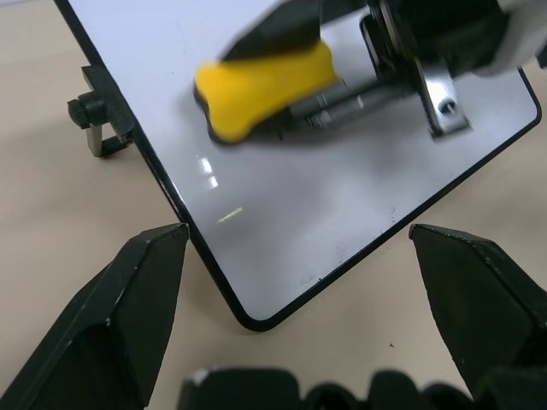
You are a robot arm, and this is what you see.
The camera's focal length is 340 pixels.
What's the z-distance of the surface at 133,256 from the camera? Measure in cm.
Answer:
7.3 cm
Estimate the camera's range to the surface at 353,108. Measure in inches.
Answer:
5.8 in
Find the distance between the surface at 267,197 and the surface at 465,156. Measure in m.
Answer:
0.144 m
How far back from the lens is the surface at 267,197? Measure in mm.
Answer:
164 mm
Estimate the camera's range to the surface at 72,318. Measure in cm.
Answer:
6.0 cm
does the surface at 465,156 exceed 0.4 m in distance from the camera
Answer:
Nope
